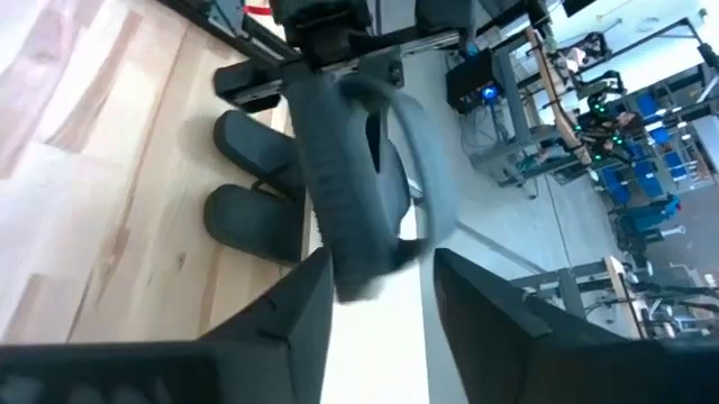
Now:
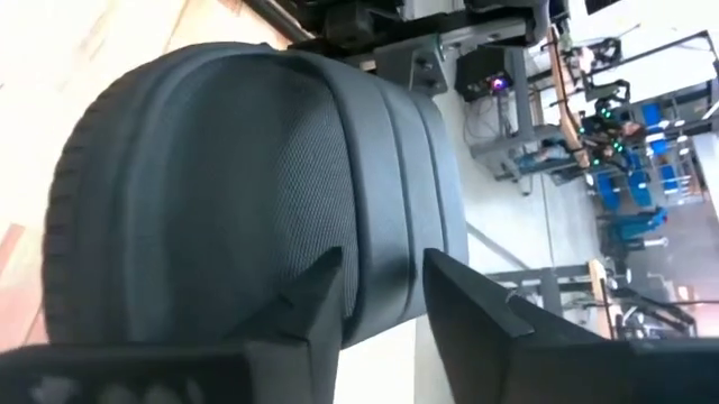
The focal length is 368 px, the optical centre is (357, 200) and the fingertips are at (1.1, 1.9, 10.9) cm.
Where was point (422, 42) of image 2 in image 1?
[388, 53]
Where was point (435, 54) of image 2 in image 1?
[400, 62]
